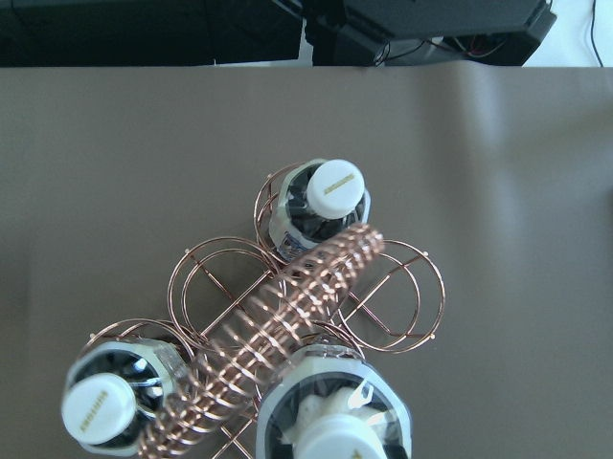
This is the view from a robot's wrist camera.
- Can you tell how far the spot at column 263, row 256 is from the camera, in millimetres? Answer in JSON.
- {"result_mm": 548}
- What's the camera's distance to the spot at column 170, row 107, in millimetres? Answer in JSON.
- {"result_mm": 608}
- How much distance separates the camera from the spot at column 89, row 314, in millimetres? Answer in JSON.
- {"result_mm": 511}
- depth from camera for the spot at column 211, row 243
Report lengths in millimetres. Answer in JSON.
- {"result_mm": 554}
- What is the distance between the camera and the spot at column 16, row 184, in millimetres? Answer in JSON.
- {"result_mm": 549}
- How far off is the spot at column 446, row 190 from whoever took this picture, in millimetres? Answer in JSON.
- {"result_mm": 616}
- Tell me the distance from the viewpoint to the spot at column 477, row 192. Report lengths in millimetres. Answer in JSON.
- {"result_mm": 621}
